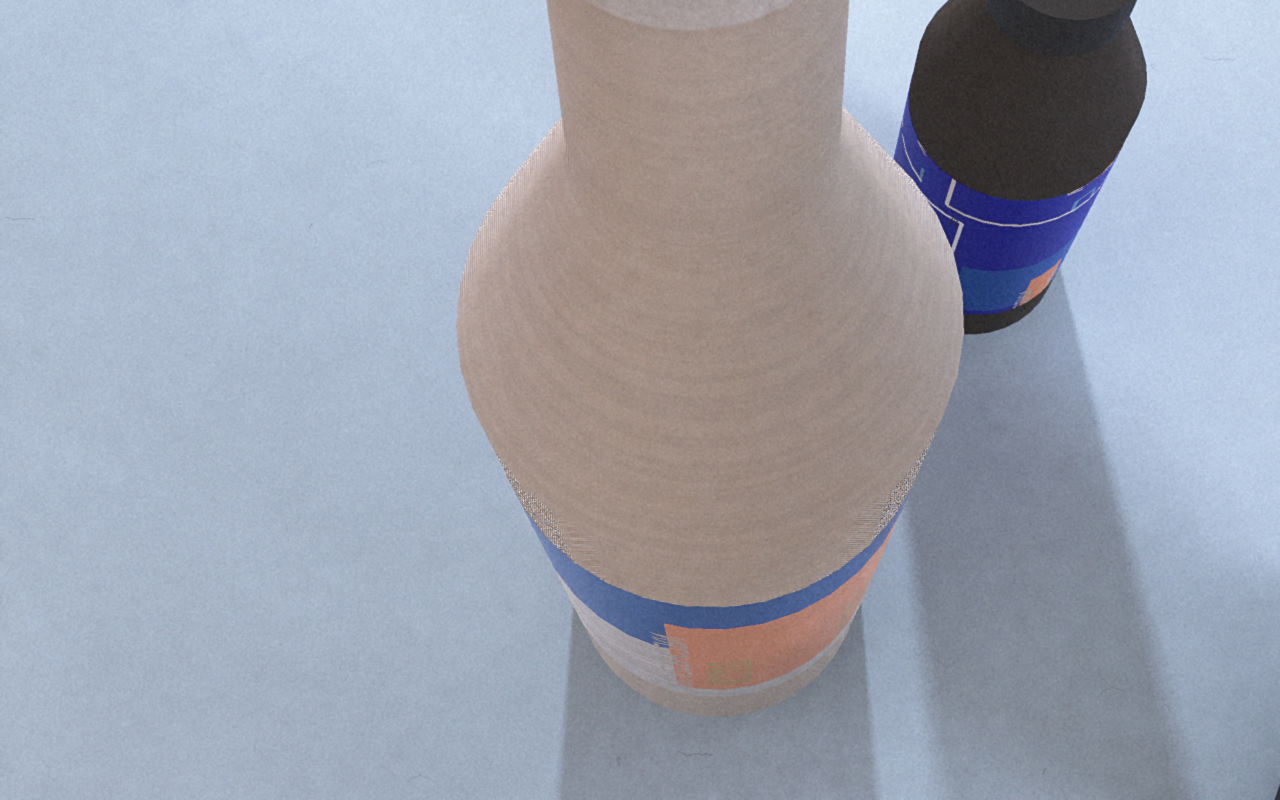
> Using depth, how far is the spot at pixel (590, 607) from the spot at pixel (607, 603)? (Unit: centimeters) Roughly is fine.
2 centimetres
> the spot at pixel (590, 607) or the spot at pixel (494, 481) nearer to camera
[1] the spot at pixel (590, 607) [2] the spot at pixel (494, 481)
1
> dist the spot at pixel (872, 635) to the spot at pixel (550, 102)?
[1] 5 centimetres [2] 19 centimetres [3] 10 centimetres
2
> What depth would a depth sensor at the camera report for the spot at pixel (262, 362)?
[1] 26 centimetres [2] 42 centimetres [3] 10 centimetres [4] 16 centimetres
2
